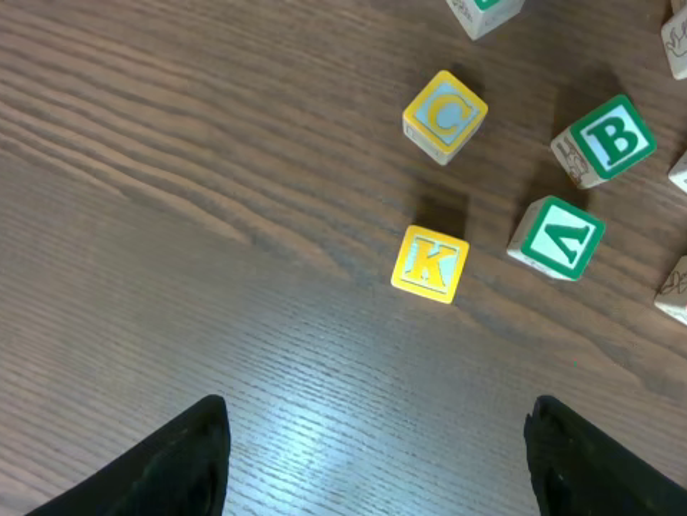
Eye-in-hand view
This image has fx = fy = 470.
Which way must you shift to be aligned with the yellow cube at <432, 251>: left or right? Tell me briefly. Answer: Looks like right.
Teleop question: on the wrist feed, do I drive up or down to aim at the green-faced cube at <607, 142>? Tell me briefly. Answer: Direction: up.
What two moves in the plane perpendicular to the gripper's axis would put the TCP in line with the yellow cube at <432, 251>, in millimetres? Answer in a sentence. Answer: It's 28 mm right and 20 mm down in the gripper's frame.
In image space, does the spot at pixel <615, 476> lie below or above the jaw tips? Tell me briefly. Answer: The spot at pixel <615, 476> appears below the jaw tips in the image.
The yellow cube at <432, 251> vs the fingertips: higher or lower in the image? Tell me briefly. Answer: In the image, the yellow cube at <432, 251> appears higher than the fingertips.
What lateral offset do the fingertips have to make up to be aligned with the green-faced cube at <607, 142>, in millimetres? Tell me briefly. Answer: Best guess: 107 mm right.
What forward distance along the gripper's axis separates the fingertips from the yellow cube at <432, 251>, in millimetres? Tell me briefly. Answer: Something like 125 mm.
